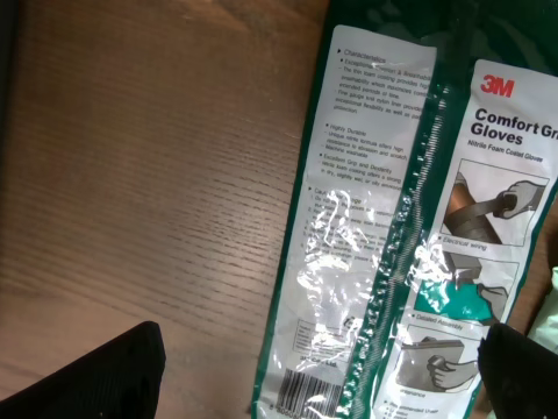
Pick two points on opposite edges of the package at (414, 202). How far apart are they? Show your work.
Actual size ≈ 13.0 cm
Endpoints: (295, 179), (538, 227)
Size in pixels = √((538 − 295)² + (227 − 179)²) = 248 px
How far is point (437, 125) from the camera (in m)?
0.18
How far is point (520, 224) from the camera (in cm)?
19.4
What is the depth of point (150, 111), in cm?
20.3
